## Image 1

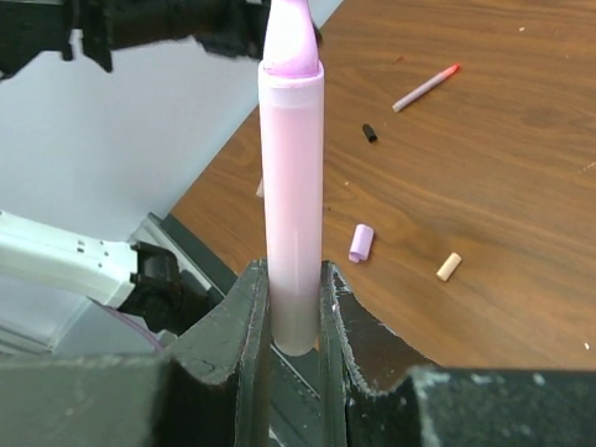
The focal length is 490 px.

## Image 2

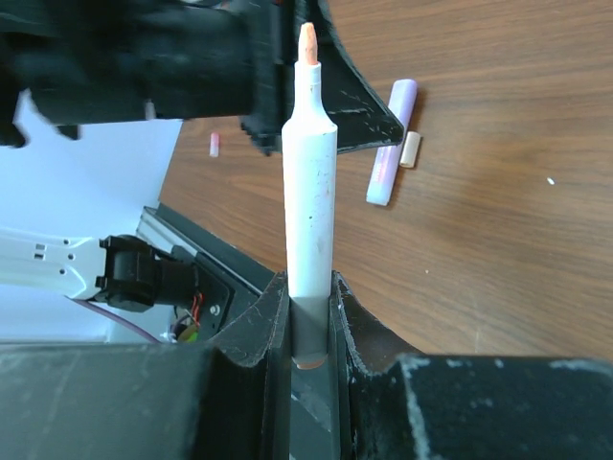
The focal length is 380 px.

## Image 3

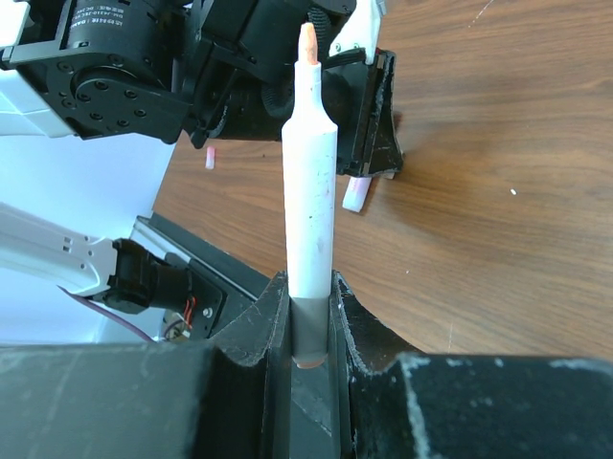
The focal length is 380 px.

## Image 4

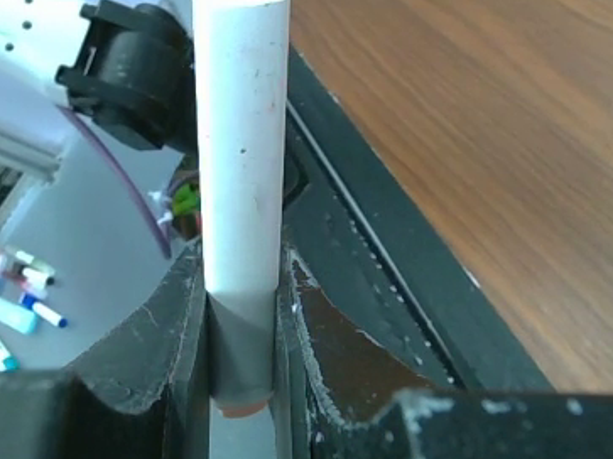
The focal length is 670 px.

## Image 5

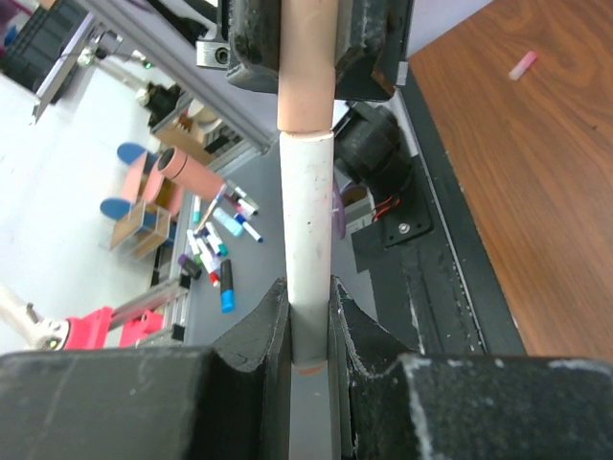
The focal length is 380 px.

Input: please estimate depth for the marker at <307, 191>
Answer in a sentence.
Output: The marker at <307, 191> sits about 0.096 m away.
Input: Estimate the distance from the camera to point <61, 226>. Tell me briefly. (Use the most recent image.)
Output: 2.193 m, roughly.
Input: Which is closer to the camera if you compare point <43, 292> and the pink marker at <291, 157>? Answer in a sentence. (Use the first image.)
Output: The pink marker at <291, 157> is closest.
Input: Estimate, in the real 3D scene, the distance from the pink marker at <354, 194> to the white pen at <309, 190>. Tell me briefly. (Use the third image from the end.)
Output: Close to 0.306 m.
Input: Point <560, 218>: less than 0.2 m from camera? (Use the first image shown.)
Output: No
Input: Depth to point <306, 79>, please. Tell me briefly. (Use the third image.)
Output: 0.082 m.
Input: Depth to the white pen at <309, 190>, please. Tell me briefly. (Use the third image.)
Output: 0.094 m.
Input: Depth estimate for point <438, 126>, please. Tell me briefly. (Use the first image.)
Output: About 0.627 m from the camera.
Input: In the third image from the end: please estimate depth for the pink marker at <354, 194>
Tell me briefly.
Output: Looks like 0.395 m.
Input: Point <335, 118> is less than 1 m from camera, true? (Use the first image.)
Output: Yes
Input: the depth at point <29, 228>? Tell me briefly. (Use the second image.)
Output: About 0.653 m.
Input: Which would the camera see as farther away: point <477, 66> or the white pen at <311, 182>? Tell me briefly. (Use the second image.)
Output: point <477, 66>
